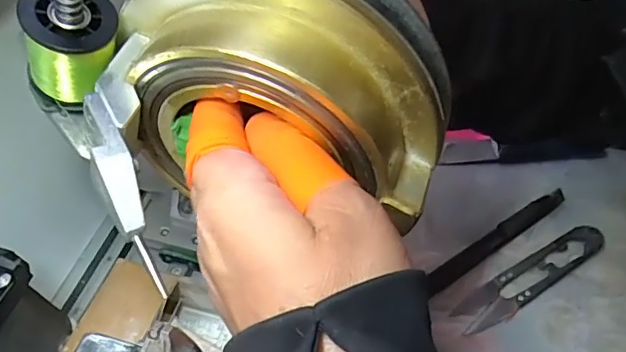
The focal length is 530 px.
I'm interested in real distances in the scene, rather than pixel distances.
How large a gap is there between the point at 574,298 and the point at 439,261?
0.077 meters

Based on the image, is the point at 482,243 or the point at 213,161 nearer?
the point at 213,161

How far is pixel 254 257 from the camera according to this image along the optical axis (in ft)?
0.431

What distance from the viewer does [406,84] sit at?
0.162 m

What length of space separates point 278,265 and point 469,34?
15.2 cm

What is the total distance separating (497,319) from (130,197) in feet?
0.709

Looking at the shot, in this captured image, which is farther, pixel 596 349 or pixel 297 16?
pixel 596 349

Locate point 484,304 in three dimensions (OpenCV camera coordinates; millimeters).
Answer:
(98, 73, 291)

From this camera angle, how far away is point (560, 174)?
0.341m

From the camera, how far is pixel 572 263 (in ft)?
0.969

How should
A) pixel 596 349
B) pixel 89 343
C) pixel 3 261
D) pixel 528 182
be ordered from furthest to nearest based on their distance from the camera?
pixel 528 182, pixel 596 349, pixel 3 261, pixel 89 343

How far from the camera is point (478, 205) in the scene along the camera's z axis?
1.095 ft

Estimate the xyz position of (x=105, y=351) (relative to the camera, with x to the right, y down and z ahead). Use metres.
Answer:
(-0.067, 0.057, 0.170)

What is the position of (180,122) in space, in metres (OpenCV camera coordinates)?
(-0.046, -0.018, 0.185)

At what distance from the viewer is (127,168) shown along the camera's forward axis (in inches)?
6.32

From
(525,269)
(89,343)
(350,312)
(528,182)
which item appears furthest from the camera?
(528,182)

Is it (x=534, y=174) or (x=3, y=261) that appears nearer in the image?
(x=3, y=261)

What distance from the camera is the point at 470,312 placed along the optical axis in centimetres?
29.1

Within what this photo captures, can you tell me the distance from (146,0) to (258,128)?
53 millimetres

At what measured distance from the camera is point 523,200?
332 millimetres

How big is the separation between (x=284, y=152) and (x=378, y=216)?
41mm

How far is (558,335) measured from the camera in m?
0.278

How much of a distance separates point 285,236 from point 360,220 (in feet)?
0.068
